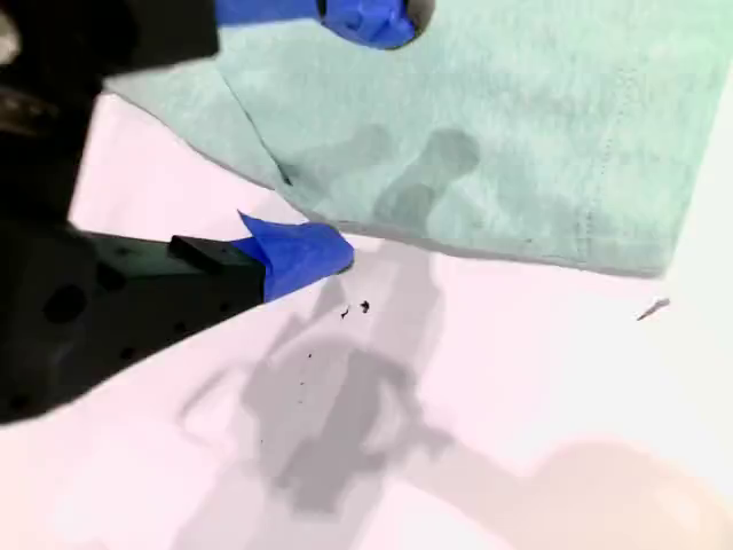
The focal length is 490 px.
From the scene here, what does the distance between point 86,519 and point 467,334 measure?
0.171m

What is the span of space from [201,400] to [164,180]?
0.097 meters

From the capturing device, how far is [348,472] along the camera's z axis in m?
0.148

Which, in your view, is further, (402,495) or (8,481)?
(8,481)

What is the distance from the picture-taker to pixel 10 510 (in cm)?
21.5

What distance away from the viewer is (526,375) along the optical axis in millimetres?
132

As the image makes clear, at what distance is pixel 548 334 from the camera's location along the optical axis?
0.131 m

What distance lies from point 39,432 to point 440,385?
181mm

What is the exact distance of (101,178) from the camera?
0.720ft

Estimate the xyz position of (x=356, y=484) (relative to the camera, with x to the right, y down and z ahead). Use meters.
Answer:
(-0.010, 0.071, 0.146)

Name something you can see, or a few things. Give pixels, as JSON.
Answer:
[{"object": "cloth", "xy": [505, 126]}]

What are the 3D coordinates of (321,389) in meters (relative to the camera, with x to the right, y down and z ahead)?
(-0.022, 0.043, 0.157)

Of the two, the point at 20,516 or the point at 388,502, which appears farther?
the point at 20,516

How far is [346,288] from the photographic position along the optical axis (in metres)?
0.160

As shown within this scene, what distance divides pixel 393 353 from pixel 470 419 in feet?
0.099

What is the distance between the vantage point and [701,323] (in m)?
0.118

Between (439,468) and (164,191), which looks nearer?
(439,468)

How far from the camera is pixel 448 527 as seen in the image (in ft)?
0.432
